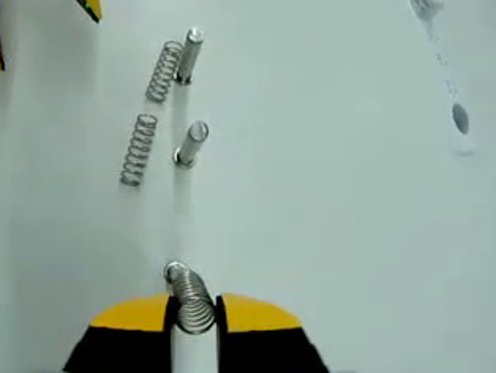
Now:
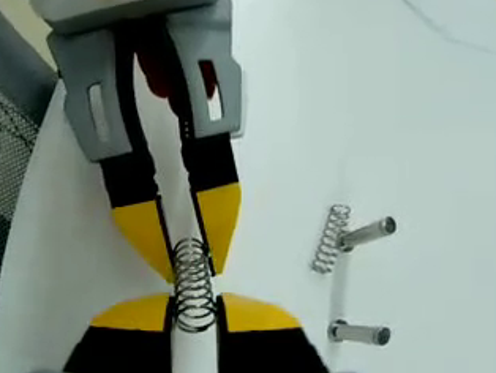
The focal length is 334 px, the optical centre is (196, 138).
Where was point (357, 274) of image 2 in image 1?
[204, 107]
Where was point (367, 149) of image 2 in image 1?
[210, 6]
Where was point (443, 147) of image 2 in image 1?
[302, 5]
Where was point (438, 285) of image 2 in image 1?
[308, 123]
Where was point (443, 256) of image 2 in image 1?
[309, 97]
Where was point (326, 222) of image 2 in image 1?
[167, 63]
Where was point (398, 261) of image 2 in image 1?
[252, 97]
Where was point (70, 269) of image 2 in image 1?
out of view
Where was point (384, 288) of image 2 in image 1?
[238, 121]
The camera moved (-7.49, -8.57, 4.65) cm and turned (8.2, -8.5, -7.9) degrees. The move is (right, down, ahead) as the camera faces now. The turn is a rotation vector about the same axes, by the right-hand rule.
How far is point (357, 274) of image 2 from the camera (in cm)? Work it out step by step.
In image 1: (204, 107)
Lens distortion: too large to triangulate
Estimated depth ≈ 21.6 cm
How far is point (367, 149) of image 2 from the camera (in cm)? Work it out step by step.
In image 1: (210, 6)
Lens distortion: too large to triangulate
Estimated depth ≈ 26.4 cm
